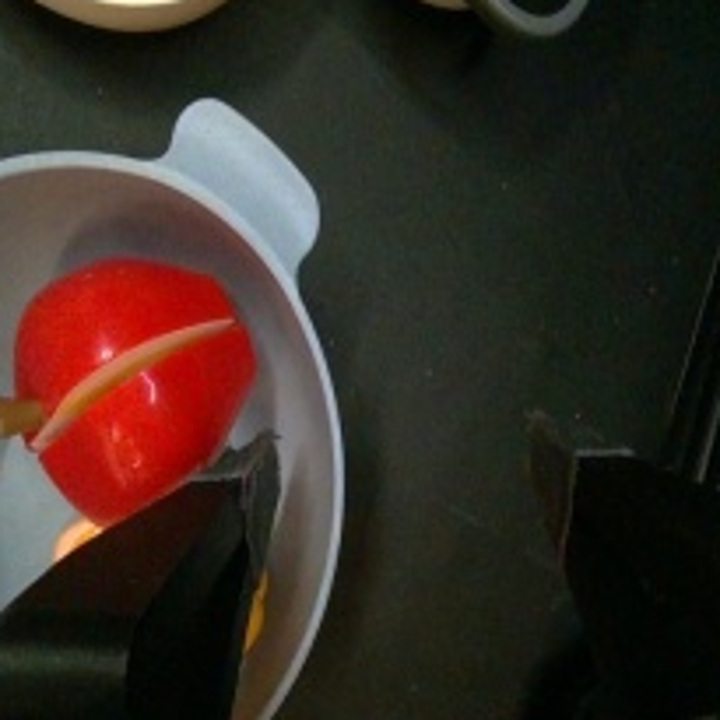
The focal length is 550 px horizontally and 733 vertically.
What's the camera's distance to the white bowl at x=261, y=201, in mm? 186mm
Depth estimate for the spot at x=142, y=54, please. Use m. 0.216m
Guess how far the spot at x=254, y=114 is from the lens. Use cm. 22.7cm
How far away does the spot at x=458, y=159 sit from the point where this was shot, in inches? 10.0in
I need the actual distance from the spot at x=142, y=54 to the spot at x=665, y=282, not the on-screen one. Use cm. 25.9cm
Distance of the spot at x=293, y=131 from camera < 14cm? nope
